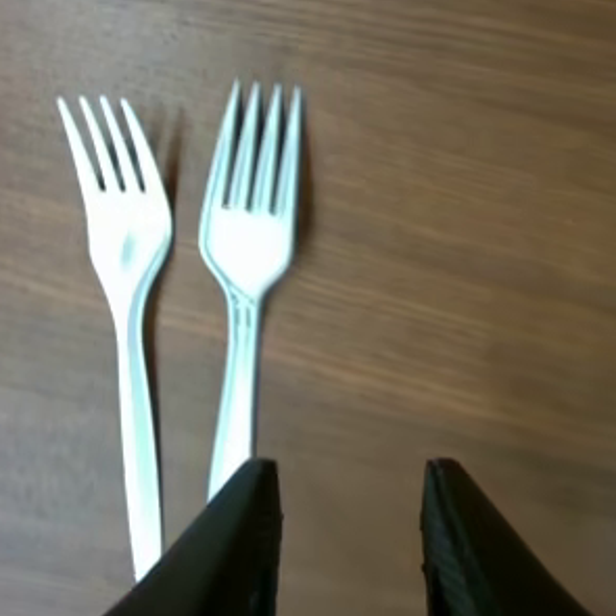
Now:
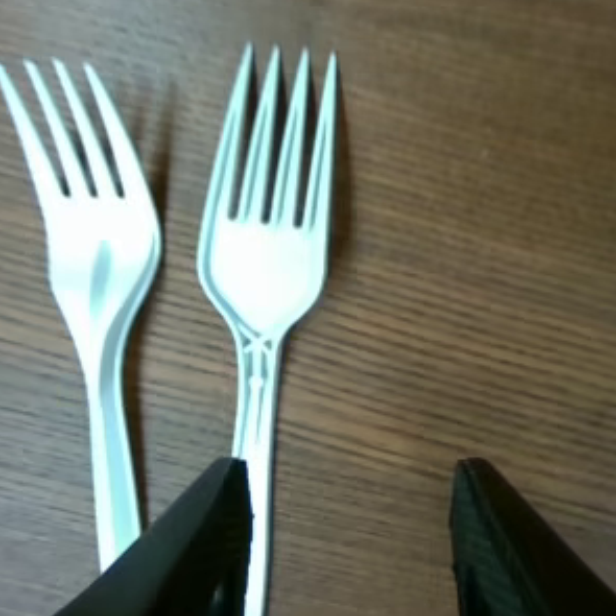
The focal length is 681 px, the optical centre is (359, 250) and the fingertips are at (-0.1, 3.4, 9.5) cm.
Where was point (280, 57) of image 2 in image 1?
[260, 91]
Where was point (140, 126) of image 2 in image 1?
[157, 139]
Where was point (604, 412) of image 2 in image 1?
[496, 351]
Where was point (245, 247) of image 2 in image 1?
[234, 229]
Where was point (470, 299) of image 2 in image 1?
[398, 267]
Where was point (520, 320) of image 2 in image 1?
[435, 283]
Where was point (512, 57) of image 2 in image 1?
[427, 90]
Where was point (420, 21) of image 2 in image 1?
[360, 64]
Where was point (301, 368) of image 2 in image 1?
[275, 320]
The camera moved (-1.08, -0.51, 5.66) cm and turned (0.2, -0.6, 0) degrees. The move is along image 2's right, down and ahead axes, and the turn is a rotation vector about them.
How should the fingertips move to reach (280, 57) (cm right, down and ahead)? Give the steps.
In image 1: (260, 91)
Lens distortion: small
Without the rotation = (260, 91) rotated by (-0.2, 0.6, 0) degrees = (267, 94)
Parallax in y = 94 - 57 = 37 px
Pixels from centre = 94 - 250 = -156 px
Depth = (focal length × move down - pixels from centre × move ahead) / parallax = (681 × (-0.51) - (-156) × 5.66) / 37 = (-347.31 - (-882.96)) / 37 = 535.65 / 37 = 14.5 cm
Right of the camera = (x - centre x) × depth / focal length = (280 - 359) × 14.5 / 681 = -1.7 cm
Down from the camera = (y - centre y) × depth / focal length = (57 - 250) × 14.5 / 681 = -4.1 cm
Offset = (right, down, depth) - fingertips = (-1.7, -4.1, 14.5) - (-0.1, 3.4, 9.5) = (-1.6, -7.5, 5.0) cm
If I closed now, would that point be between the fingertips? no
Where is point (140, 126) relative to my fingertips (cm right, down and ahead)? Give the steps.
In image 1: (157, 139)
Lens distortion: small
Without the rotation = (157, 139) rotated by (-0.2, 0.6, 0) degrees = (165, 142)
Parallax in x = 165 - 140 = 25 px
Pixels from centre = 165 - 359 = -194 px
Depth = (focal length × move right - pixels from centre × move ahead) / parallax = (681 × (-1.08) - (-194) × 5.66) / 25 = (-735.48 - (-1098.04)) / 25 = 362.56 / 25 = 14.5 cm
Right of the camera = (x - centre x) × depth / focal length = (140 - 359) × 14.5 / 681 = -4.7 cm
Down from the camera = (y - centre y) × depth / focal length = (126 - 250) × 14.5 / 681 = -2.6 cm
Offset = (right, down, depth) - fingertips = (-4.7, -2.6, 14.5) - (-0.1, 3.4, 9.5) = (-4.6, -6.0, 5.0) cm
If I closed now, would that point be between the fingertips? no
